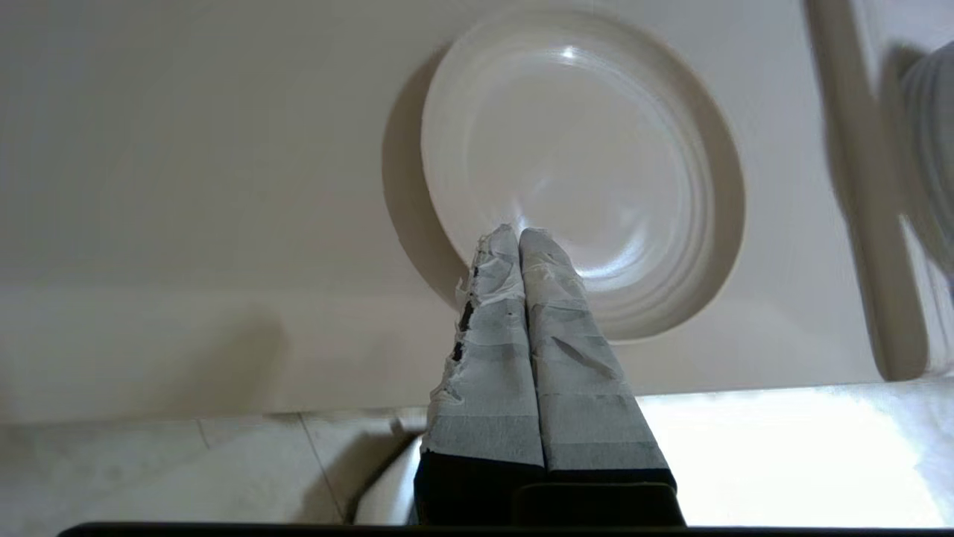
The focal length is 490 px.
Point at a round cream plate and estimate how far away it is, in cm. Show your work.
Position in the image: (577, 146)
Edges: (433, 80), (738, 248)
Size in pixels = sqrt((738 - 433)^2 + (248 - 80)^2) = 348 px
Physical size: about 20.2 cm
Depth = focal length * physical size / size in pixels = 490 * 20.2 / 348 = 28.4 cm
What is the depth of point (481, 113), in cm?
27.7
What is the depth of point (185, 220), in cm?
21.7
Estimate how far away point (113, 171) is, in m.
0.211
